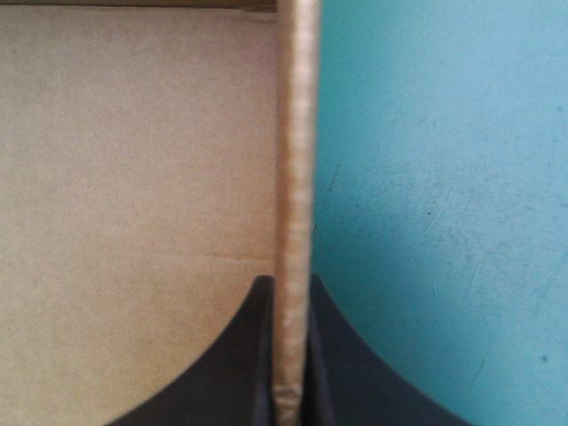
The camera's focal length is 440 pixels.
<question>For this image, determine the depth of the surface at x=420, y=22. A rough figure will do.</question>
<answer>14 inches.</answer>
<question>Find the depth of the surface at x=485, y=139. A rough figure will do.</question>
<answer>13 inches.</answer>
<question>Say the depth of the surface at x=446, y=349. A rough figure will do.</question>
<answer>12 inches.</answer>
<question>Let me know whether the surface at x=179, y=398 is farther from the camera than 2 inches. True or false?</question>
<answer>True.</answer>
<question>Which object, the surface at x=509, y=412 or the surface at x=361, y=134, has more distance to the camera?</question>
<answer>The surface at x=361, y=134.</answer>
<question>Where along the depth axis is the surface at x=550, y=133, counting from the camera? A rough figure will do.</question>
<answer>12 inches.</answer>
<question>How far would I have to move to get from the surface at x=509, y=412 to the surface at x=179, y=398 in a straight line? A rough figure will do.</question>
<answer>12 inches.</answer>
